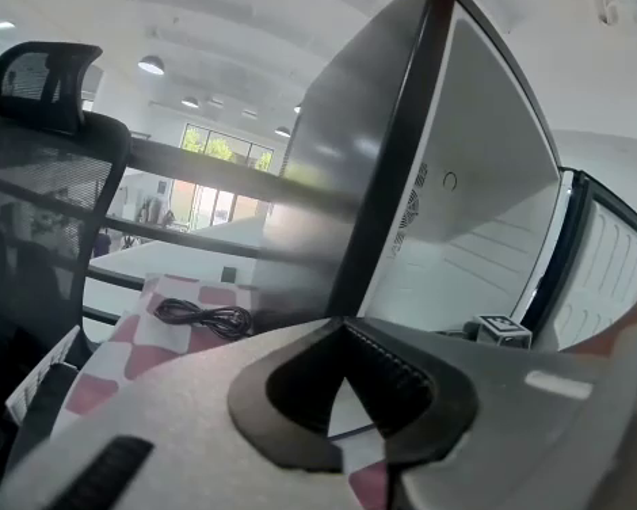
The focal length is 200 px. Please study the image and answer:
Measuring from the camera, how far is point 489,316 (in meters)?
0.244

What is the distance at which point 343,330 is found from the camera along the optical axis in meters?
0.103

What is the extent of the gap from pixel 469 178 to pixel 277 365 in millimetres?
508

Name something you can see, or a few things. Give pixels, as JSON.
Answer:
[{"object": "coiled black cable", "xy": [191, 315]}]

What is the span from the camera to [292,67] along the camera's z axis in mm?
2961

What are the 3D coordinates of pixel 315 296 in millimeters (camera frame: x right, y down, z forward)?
(-3, 29, 145)

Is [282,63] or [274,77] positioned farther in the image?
[274,77]

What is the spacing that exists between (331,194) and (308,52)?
4250mm

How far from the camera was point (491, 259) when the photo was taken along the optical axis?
1.112 ft

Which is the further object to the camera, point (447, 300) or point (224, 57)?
point (224, 57)

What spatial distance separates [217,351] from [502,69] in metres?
0.278

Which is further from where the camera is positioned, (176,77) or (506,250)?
(176,77)

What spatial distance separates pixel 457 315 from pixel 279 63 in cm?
468.8

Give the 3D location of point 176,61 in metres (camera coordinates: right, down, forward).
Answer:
(-3.217, -3.975, 2.775)

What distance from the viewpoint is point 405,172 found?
0.100 metres

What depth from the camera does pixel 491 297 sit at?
0.334 m

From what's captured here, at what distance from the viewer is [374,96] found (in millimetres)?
108

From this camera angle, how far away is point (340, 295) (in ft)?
0.405
